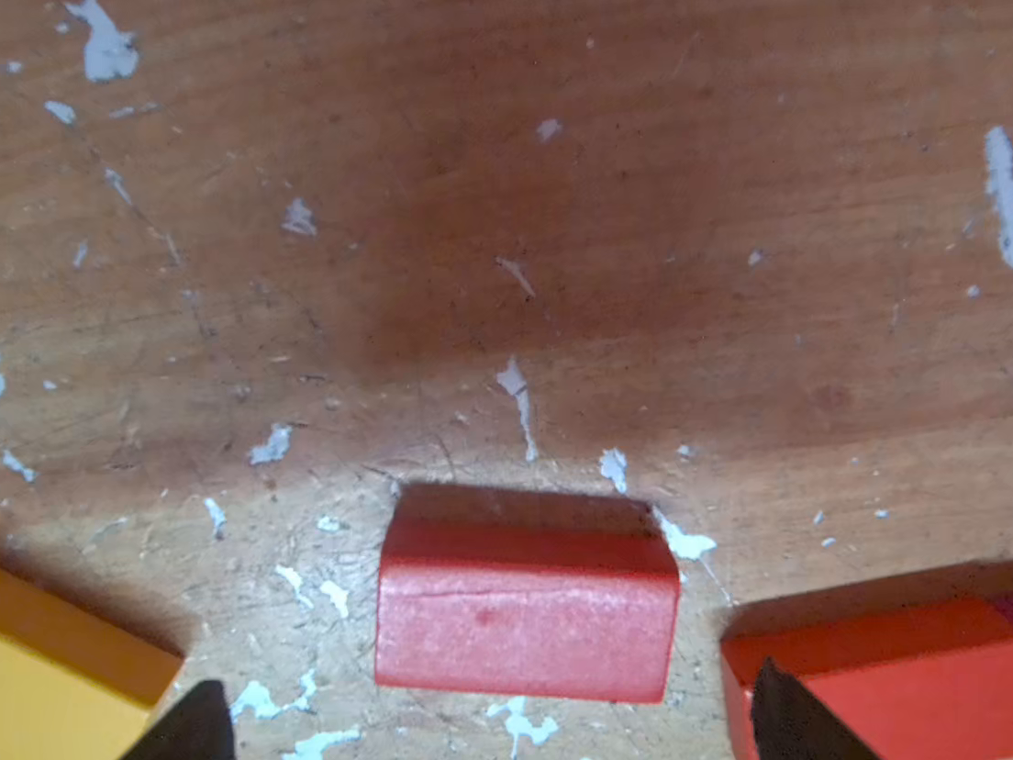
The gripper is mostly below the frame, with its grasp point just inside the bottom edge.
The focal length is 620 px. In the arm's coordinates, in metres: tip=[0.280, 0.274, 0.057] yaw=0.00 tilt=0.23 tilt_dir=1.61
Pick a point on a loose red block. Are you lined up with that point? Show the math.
Loose red block: at (522, 619)
Spot straight below the gripper: (500, 599)
Error right in the picture ≈ 0.004 m
Error up in the picture ≈ -0.005 m
Picture right, in the arm's axes = (cos(yaw), sin(yaw)) = (cos(0.00), sin(0.00)) = (1.000, 0.000)
Picture up, in the arm's axes = (-sin(yaw), cos(yaw)) = (0.000, 1.000)
Move = error right × picture right + error up × picture up = 0.004 × (1.000, 0.000) + (-0.005) × (0.000, 1.000) = (0.004, -0.005) m
New position = tip + move = (0.280, 0.274) + (0.004, -0.005) = (0.284, 0.269) m
Distance to move = √(0.004² + (-0.005)²) = 0.006 m
Lined up (within 0.02 m)? 0.006 < 0.02, so yes
